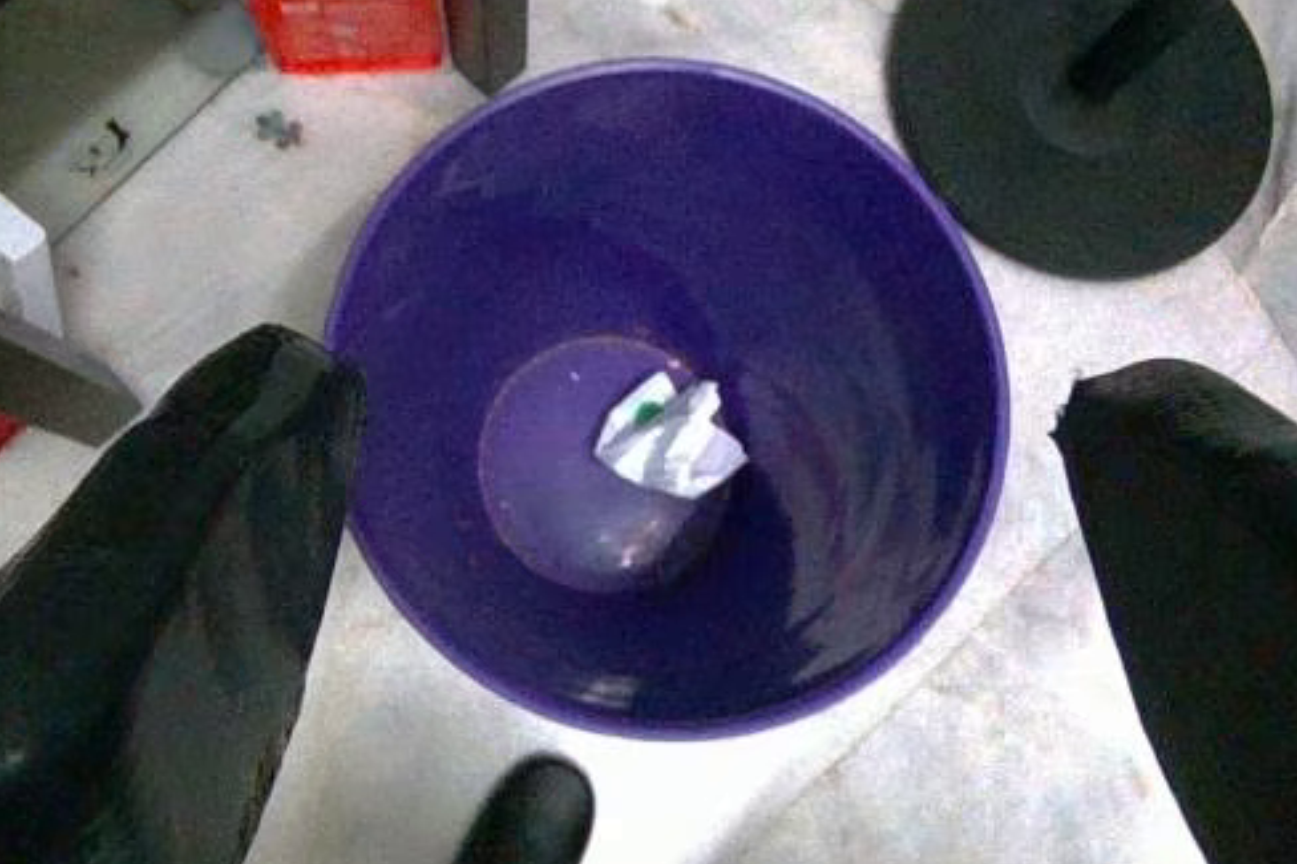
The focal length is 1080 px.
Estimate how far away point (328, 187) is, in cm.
71.2
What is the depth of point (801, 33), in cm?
77.0
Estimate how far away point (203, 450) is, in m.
0.07
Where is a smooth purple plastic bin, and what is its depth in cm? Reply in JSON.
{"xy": [915, 514], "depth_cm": 46.7}
